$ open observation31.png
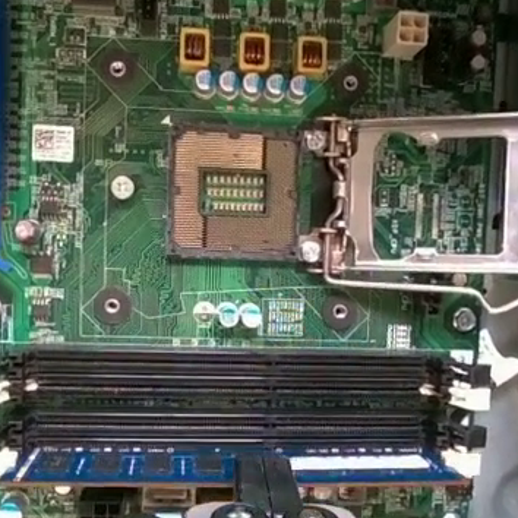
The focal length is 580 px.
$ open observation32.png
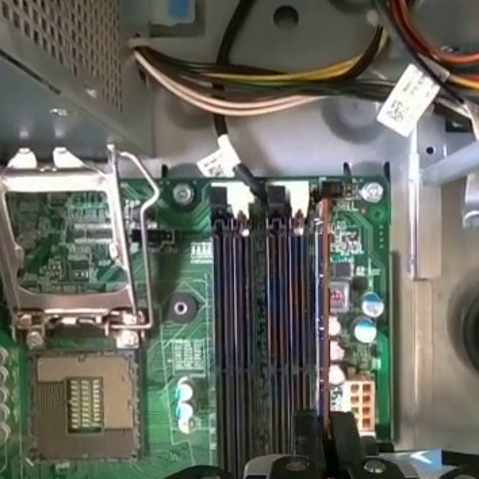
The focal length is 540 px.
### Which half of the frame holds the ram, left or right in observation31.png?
left

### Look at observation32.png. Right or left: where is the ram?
right

